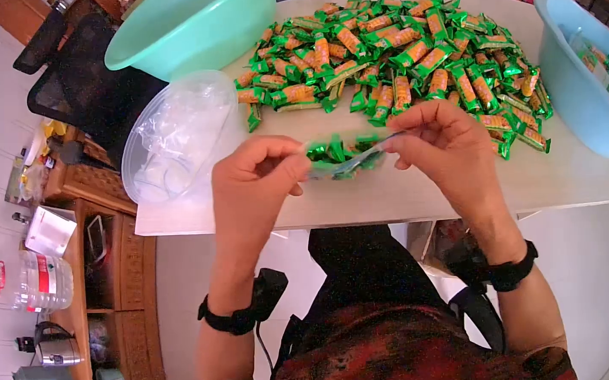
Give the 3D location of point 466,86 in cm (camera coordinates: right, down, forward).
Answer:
(22.7, -15.3, 29.9)

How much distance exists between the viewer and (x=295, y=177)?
22.9 cm

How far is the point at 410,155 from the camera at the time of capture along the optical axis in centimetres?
20.4

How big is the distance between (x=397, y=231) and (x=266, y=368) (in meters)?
0.764

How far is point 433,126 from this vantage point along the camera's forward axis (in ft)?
0.712

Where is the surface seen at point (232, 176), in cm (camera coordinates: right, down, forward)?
(-5.9, -1.1, 20.9)

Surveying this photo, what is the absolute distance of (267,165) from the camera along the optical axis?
0.244 meters

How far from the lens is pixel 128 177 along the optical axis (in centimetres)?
35.6

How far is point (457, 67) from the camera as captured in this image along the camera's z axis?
29.5cm

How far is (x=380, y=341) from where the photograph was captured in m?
0.315

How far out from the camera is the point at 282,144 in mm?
229

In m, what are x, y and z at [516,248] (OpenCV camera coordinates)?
(0.192, 0.049, 0.175)

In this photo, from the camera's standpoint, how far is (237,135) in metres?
0.408
